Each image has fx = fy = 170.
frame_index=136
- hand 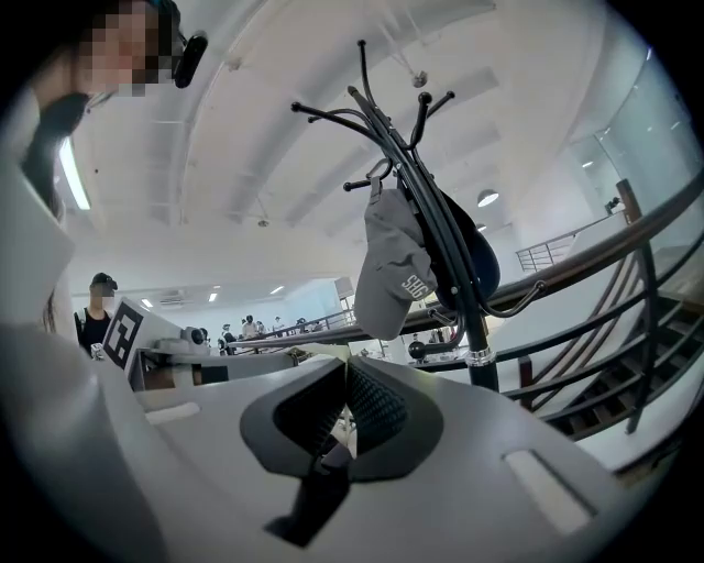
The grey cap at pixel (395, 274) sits 0.24 meters from the camera.
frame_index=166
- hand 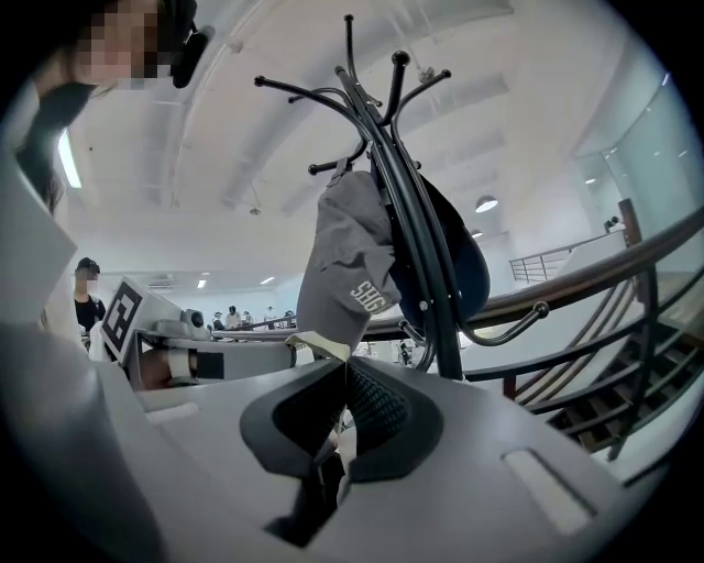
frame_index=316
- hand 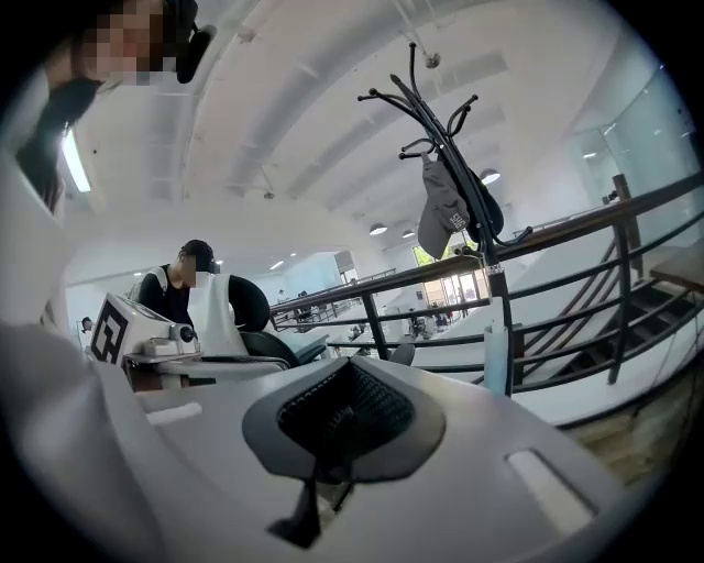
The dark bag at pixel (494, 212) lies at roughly 0.37 meters from the camera.
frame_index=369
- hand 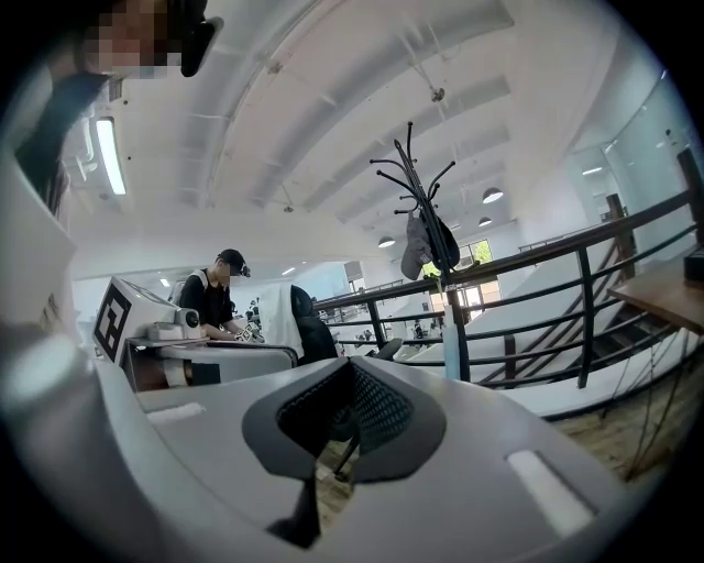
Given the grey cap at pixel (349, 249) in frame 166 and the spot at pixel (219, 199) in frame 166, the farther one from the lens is the spot at pixel (219, 199) in frame 166.
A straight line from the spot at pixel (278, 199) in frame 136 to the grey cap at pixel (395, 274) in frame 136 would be 3.75 meters long.
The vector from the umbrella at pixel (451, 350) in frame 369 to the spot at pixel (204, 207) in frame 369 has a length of 4.56 meters.
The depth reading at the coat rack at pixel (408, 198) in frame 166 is 0.20 meters.
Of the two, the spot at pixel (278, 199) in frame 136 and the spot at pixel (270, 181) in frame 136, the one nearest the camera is the spot at pixel (270, 181) in frame 136.
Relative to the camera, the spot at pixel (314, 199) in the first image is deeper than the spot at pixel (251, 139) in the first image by 1.78 meters.
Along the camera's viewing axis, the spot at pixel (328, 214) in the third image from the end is 0.19 meters out.
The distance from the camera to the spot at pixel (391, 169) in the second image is 0.20 meters.
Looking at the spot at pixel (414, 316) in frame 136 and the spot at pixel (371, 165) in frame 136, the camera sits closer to the spot at pixel (414, 316) in frame 136.
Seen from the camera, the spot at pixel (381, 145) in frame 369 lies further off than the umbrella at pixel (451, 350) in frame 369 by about 2.22 meters.
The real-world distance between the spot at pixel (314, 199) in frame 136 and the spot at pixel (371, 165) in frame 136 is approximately 1.47 meters.
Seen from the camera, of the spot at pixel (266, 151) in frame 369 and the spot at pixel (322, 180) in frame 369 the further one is the spot at pixel (322, 180) in frame 369.
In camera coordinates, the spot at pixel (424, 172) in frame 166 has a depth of 3.23 meters.
